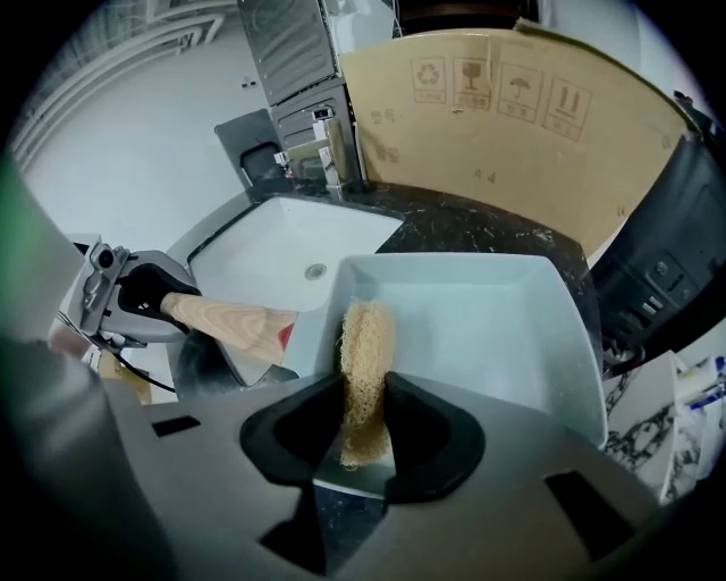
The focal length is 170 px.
- Tell me how far into the scene point (371, 226) sits, measured from the camera.
- ~0.285 m
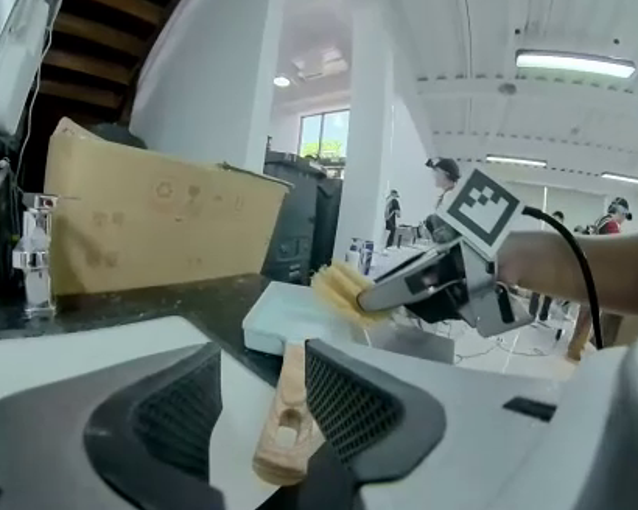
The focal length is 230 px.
- Tell me how far into the scene point (238, 227) sits, measured from the camera.
- ~0.540 m
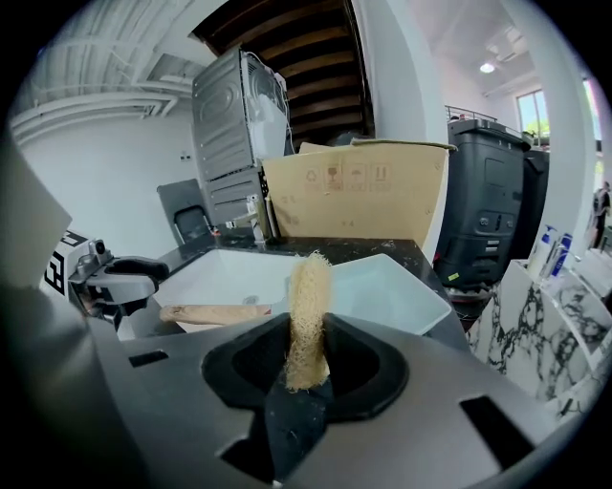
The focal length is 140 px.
- Tell me how far into the scene point (311, 339) sits, measured from the camera.
- ~0.097 m
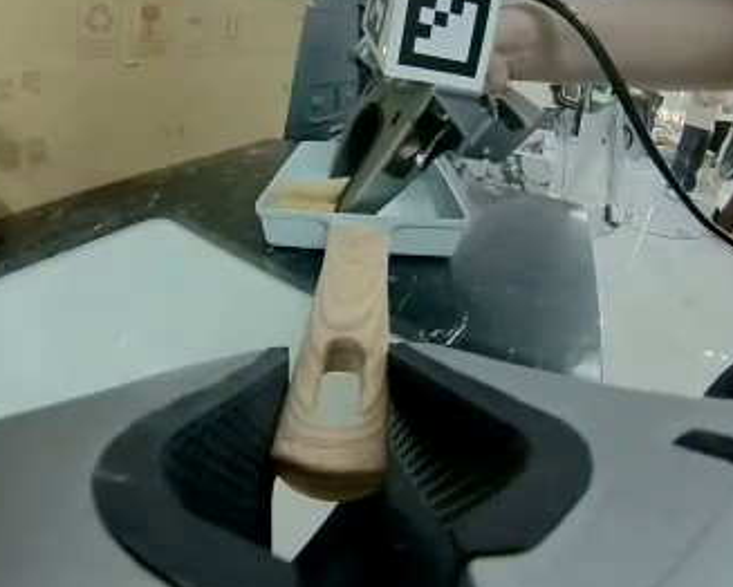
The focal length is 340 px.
- Tell me how far into the scene point (288, 415) sits, measured from the camera.
- ~0.110 m
